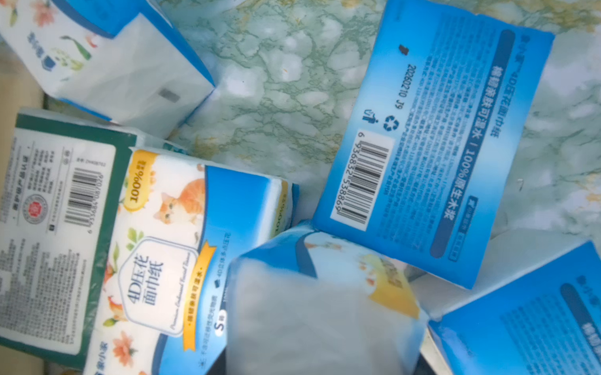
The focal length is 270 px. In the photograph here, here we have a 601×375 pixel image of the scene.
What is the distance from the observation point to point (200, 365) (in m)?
0.136

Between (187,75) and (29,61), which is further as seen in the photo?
(187,75)

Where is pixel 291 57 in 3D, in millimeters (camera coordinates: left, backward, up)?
(7, -217, 99)

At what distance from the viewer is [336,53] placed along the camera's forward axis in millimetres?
213

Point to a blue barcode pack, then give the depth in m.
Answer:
(433, 139), 0.138 m

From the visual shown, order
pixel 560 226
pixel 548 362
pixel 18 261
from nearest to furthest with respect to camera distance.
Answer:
pixel 548 362
pixel 18 261
pixel 560 226

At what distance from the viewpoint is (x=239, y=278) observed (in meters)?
0.078

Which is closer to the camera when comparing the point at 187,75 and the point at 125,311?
the point at 125,311

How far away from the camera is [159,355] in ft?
0.456

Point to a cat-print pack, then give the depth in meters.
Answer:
[170,270], 0.140 meters

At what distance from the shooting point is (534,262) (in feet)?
0.441

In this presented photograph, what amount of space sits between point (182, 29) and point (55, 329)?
0.706ft

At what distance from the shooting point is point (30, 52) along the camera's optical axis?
0.127 meters

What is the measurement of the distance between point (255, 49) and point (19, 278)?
208mm

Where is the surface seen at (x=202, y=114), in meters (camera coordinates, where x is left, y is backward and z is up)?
(0.080, -0.222, 0.056)

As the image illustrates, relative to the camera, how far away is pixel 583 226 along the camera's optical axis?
188 millimetres

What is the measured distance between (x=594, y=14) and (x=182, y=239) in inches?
12.96

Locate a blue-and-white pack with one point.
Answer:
[314,328]

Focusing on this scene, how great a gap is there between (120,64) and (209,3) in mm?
120

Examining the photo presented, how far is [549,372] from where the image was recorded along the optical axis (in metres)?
0.126
